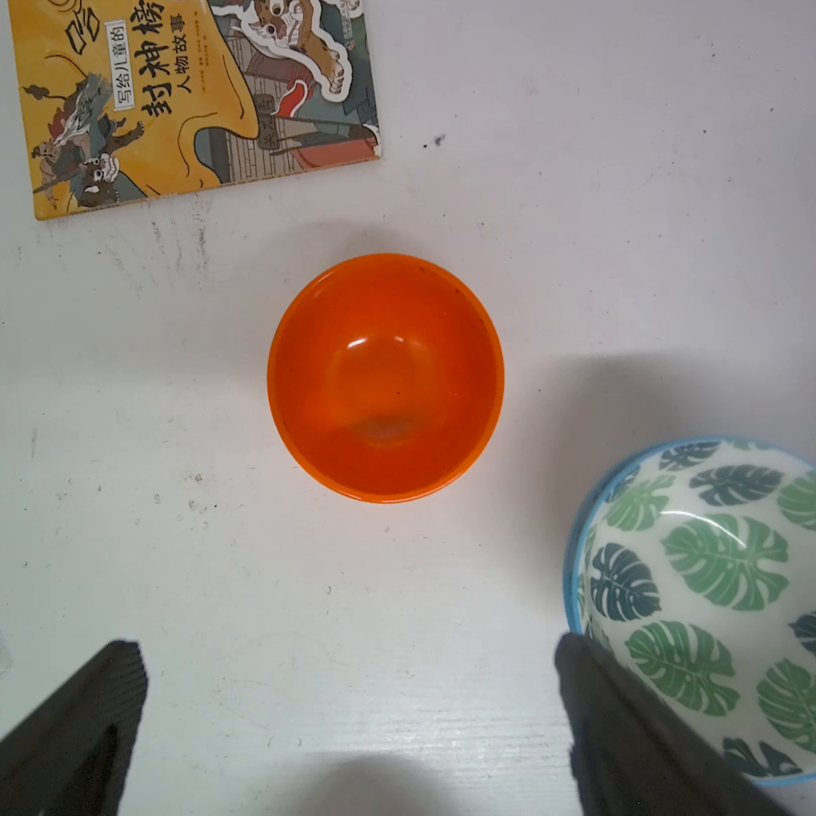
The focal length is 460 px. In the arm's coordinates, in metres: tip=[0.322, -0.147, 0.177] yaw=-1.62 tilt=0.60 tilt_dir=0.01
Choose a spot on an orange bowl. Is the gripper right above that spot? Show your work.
Orange bowl: at (383, 363)
Spot straight below the gripper: (364, 533)
Error right in the image ≈ 0.013 m
Error up in the image ≈ 0.090 m
Image right, in the arm's axes = (cos(yaw), sin(yaw)) = (cos(-1.62), sin(-1.62)) = (-0.049, -0.999)
Image up, in the arm's axes = (-sin(yaw), cos(yaw)) = (0.999, -0.049)
Move = error right * image right + error up * image up = 0.013 * (-0.049, -0.999) + 0.090 * (0.999, -0.049) = (0.089, -0.017) m
Goal = tip + move = (0.322, -0.147) + (0.089, -0.017) = (0.411, -0.164) m
Length of the move = sqrt(0.089^2 + (-0.017)^2) = 0.091 m
Lined up (within 0.02 m)? 0.091 >= 0.02, so no
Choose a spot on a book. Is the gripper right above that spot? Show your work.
Book: at (182, 91)
Spot straight below the gripper: (364, 533)
Error right in the image ≈ -0.115 m
Error up in the image ≈ 0.263 m
Image right, in the arm's axes = (cos(yaw), sin(yaw)) = (cos(-1.62), sin(-1.62)) = (-0.049, -0.999)
Image up, in the arm's axes = (-sin(yaw), cos(yaw)) = (0.999, -0.049)
Move = error right * image right + error up * image up = -0.115 * (-0.049, -0.999) + 0.263 * (0.999, -0.049) = (0.268, 0.102) m
Goal = tip + move = (0.322, -0.147) + (0.268, 0.102) = (0.590, -0.045) m
Length of the move = sqrt(0.268^2 + 0.102^2) = 0.287 m
Lined up (within 0.02 m)? 0.287 >= 0.02, so no
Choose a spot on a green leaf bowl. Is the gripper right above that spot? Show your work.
Green leaf bowl: at (733, 576)
Spot straight below the gripper: (364, 533)
Error right in the image ≈ 0.178 m
Error up in the image ≈ -0.014 m
Image right, in the arm's axes = (cos(yaw), sin(yaw)) = (cos(-1.62), sin(-1.62)) = (-0.049, -0.999)
Image up, in the arm's axes = (-sin(yaw), cos(yaw)) = (0.999, -0.049)
Move = error right * image right + error up * image up = 0.178 * (-0.049, -0.999) + (-0.014) * (0.999, -0.049) = (-0.023, -0.177) m
Goal = tip + move = (0.322, -0.147) + (-0.023, -0.177) = (0.299, -0.324) m
Length of the move = sqrt((-0.023)^2 + (-0.177)^2) = 0.178 m
Lined up (within 0.02 m)? 0.178 >= 0.02, so no
